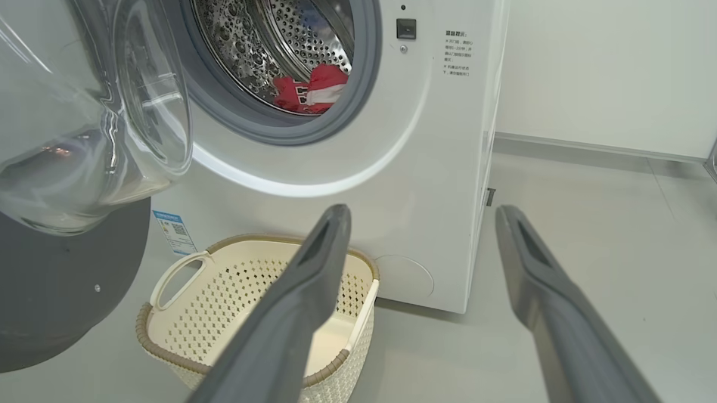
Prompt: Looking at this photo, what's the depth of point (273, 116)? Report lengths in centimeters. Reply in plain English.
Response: The depth is 54.8cm.

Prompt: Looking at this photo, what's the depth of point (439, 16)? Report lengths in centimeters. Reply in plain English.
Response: The depth is 34.0cm.

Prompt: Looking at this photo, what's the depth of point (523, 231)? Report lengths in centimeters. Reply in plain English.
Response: The depth is 8.7cm.

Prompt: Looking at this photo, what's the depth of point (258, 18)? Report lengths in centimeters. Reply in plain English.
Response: The depth is 70.7cm.

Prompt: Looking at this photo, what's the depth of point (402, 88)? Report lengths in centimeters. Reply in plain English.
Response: The depth is 41.3cm.

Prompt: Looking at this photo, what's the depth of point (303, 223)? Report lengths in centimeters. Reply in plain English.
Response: The depth is 57.5cm.

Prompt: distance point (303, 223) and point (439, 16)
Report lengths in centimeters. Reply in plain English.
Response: Somewhere around 35.2cm.

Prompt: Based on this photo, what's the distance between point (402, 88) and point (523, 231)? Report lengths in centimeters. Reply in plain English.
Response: roughly 35.3cm

